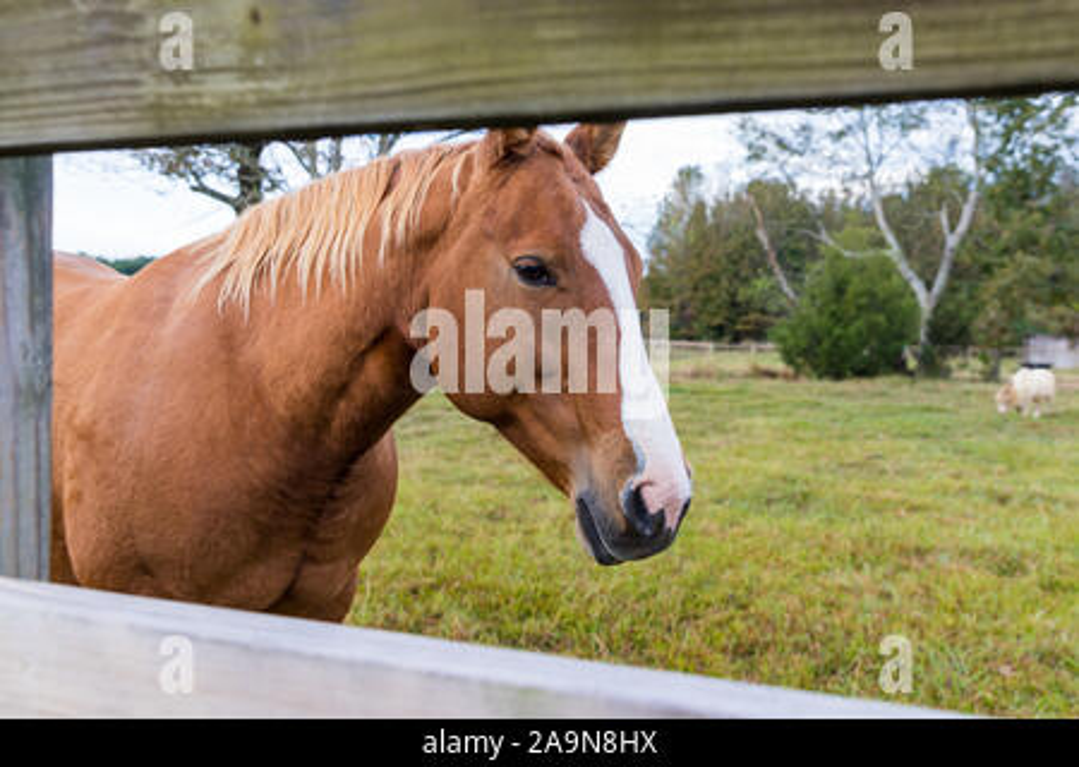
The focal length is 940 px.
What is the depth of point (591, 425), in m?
1.169
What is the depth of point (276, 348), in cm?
132.2
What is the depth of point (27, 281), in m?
0.840
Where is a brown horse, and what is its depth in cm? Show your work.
Location: (322, 375)
Edge pixels: (53, 480), (639, 269)
Size in the image = sqrt((639 - 53)^2 + (480 - 269)^2) = 623 px
Physical size ≈ 88.0 cm
Depth = focal length * physical size / size in the image = 940 * 88.0 / 623 = 132.8 cm
